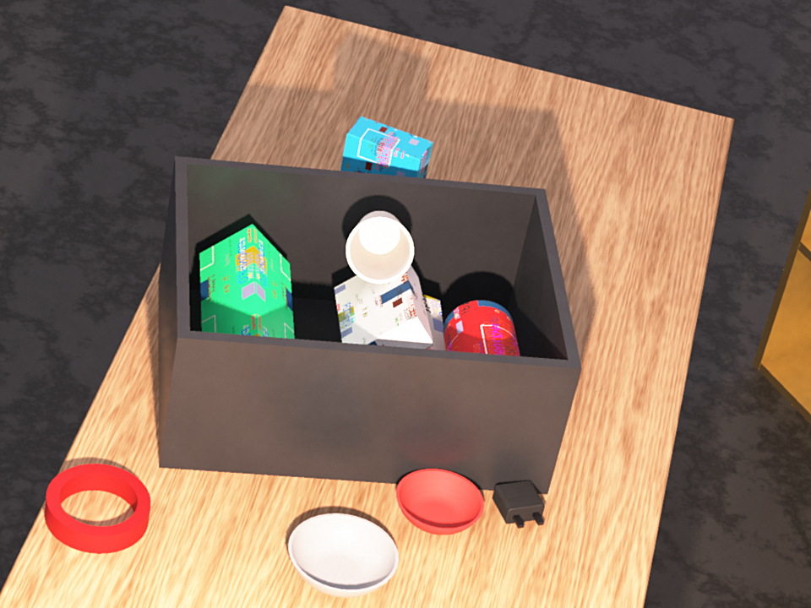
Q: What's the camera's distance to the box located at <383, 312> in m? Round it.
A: 2.6 metres
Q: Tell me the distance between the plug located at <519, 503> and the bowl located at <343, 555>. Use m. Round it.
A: 0.2 metres
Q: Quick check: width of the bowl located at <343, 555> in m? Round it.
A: 0.1 metres
